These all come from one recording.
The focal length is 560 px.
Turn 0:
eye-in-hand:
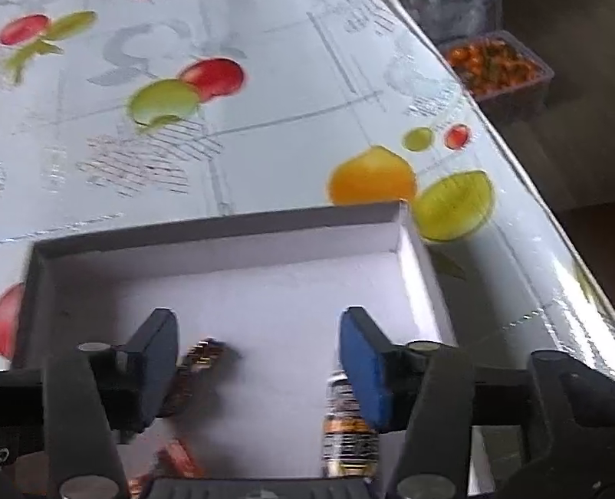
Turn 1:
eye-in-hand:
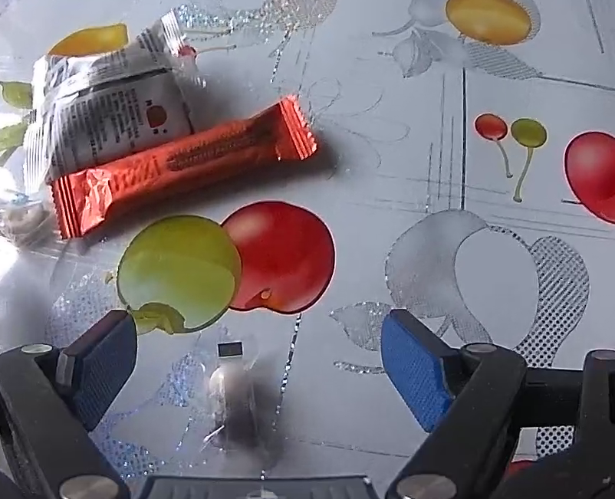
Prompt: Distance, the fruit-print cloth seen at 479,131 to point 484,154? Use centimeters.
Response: 1.4 cm

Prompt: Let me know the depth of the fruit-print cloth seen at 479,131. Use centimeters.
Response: 27.0 cm

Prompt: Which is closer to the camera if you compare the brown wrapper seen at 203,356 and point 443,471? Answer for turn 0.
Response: point 443,471

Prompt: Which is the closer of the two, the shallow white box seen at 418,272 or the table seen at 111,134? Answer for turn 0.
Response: the shallow white box

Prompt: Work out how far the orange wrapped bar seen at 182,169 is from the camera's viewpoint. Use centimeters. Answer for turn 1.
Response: 24.5 cm

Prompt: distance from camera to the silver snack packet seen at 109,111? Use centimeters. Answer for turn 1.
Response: 25.2 cm

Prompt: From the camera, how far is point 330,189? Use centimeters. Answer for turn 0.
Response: 33.6 cm

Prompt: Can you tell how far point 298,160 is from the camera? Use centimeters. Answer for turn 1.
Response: 26.3 cm

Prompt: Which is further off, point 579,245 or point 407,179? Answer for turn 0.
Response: point 579,245

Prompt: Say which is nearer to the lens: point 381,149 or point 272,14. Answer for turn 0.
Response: point 381,149

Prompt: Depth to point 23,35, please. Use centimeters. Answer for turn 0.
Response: 46.9 cm

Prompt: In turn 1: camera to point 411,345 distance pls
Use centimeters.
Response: 11.4 cm

